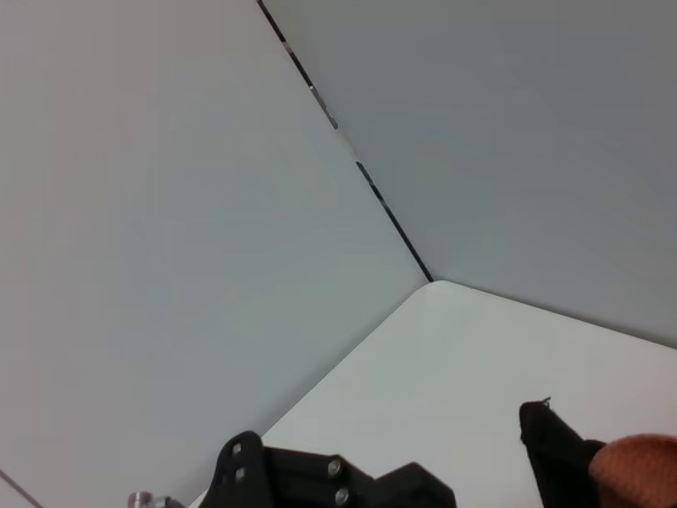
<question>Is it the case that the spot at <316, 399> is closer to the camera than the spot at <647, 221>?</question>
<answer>no</answer>
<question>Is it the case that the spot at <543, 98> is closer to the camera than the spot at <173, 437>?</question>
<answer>yes</answer>
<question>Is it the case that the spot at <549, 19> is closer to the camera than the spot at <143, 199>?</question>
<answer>yes</answer>
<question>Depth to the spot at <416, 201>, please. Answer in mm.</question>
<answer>roughly 657 mm</answer>
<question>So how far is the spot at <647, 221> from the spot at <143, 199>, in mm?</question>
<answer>roughly 387 mm</answer>
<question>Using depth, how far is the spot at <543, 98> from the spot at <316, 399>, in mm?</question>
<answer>roughly 363 mm</answer>
